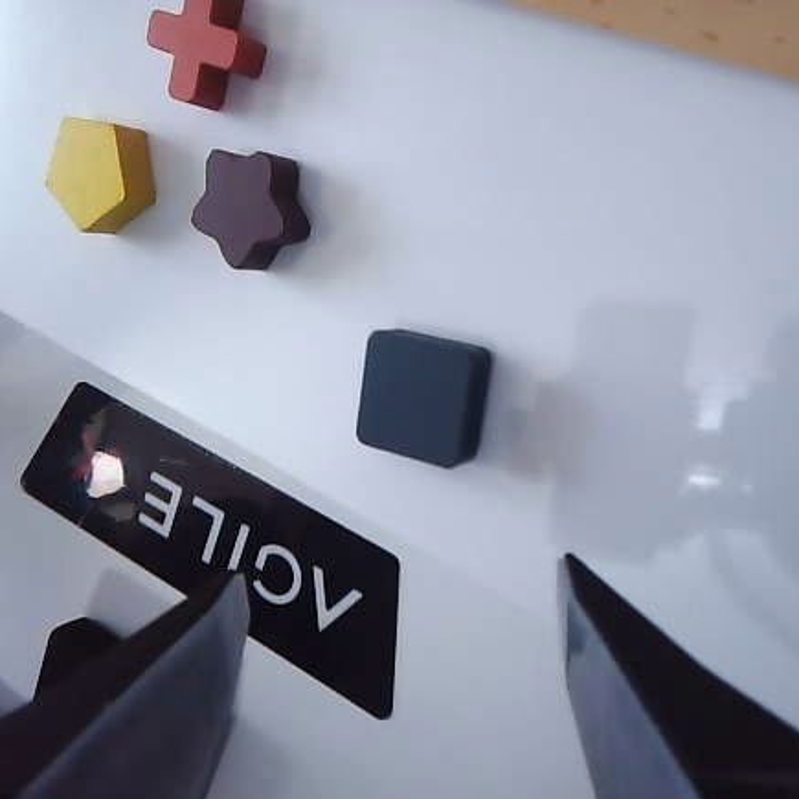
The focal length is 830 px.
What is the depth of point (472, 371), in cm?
21.6
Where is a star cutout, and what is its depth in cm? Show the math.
Pixel: (248, 210)
Edge pixels: (248, 269), (253, 155)
Size in pixels = √((253 − 248)² + (269 − 155)²) = 114 px
True size ≈ 3.1 cm
Distance = focal length × true size / size in pixels = 830 × 3.1 / 114 = 22.6 cm
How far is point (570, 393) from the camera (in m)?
0.219
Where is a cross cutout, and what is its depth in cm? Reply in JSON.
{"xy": [204, 37], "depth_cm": 22.9}
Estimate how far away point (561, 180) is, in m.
0.209
